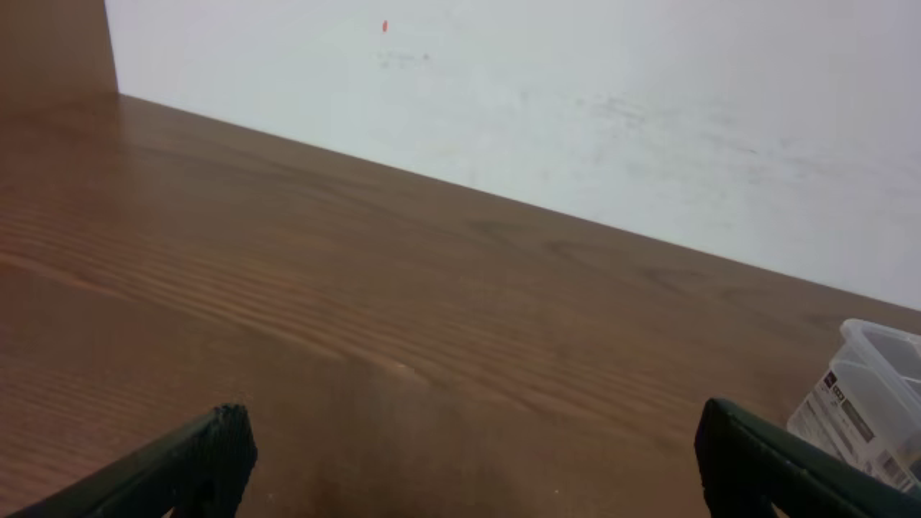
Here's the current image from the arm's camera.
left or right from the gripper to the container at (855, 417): right
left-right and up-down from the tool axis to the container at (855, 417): right by 253 mm / down by 151 mm
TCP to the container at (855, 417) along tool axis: 153 mm
